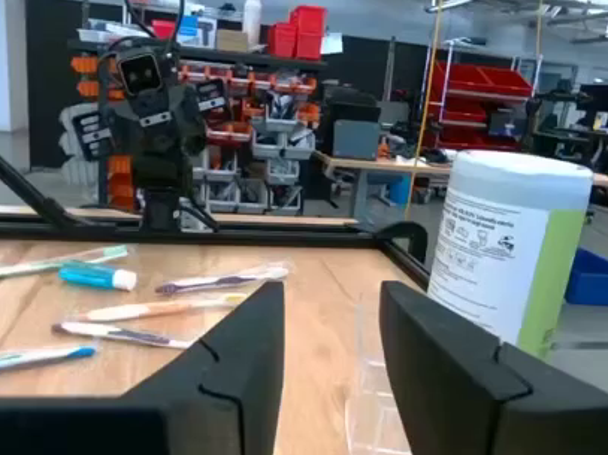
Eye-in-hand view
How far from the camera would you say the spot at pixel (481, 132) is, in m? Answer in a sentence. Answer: Relative to the camera, the spot at pixel (481, 132) sits at a depth of 4.09 meters.
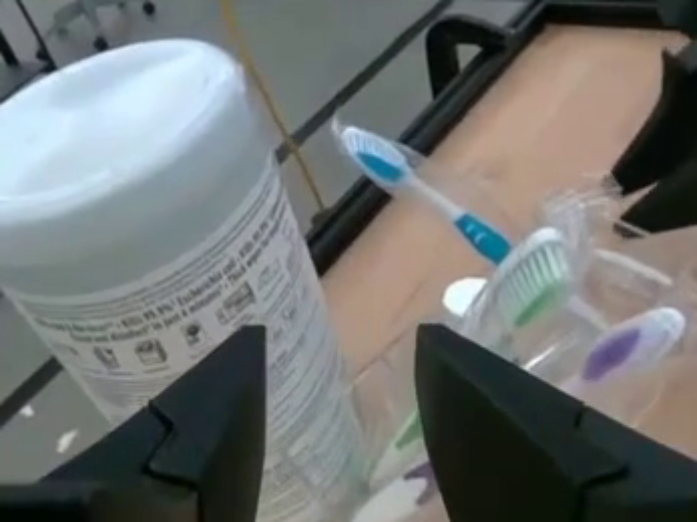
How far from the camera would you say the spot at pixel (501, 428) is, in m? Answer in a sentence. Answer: Relative to the camera, the spot at pixel (501, 428) sits at a depth of 0.08 meters.
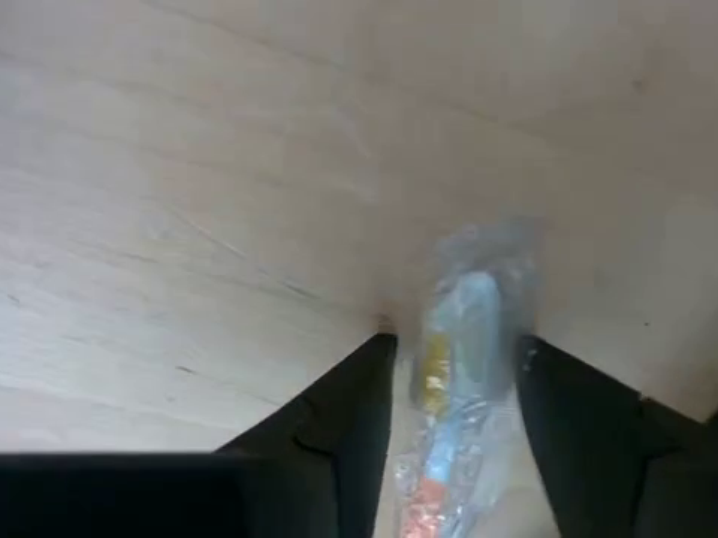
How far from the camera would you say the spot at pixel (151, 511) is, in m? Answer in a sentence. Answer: Relative to the camera, the spot at pixel (151, 511) sits at a depth of 0.04 meters.
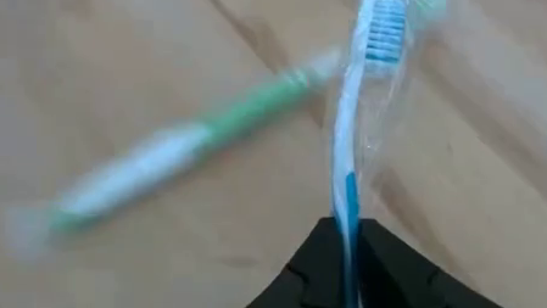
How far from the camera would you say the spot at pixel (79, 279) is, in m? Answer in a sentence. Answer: Relative to the camera, the spot at pixel (79, 279) sits at a depth of 0.14 meters.
